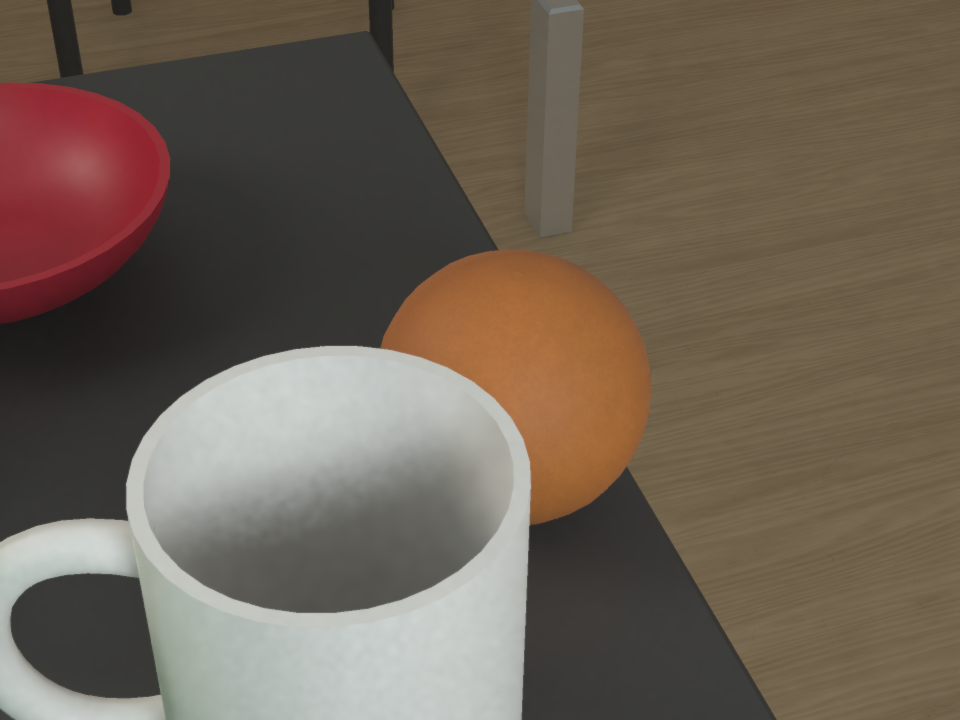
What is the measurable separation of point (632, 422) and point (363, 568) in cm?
7.1

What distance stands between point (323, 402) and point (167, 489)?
0.037 m

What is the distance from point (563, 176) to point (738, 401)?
35.4 cm

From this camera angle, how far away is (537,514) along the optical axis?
375 millimetres

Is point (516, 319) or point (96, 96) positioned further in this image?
point (96, 96)

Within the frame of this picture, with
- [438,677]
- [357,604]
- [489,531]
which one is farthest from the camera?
[357,604]

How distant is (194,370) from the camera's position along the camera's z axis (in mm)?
445

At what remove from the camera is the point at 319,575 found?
35.2 centimetres

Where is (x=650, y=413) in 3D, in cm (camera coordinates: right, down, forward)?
(17.7, 5.6, 167.5)

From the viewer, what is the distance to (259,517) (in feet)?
1.097

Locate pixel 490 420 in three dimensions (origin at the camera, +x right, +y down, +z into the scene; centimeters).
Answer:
(0.2, 1.1, 30.2)

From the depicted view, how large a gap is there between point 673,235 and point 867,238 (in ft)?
0.757

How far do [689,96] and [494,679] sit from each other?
193.9cm

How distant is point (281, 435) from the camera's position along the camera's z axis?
0.324m

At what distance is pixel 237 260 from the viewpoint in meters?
0.485

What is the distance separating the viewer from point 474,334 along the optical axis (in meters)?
0.360

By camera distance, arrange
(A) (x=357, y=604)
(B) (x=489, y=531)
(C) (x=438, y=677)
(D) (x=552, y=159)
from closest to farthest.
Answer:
(C) (x=438, y=677), (B) (x=489, y=531), (A) (x=357, y=604), (D) (x=552, y=159)

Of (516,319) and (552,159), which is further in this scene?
(552,159)

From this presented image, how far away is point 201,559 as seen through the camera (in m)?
0.325

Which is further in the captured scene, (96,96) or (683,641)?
(96,96)

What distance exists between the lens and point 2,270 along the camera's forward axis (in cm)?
47.3

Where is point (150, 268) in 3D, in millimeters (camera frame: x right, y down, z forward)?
(-98, -27, 481)

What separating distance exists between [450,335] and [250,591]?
0.072 m
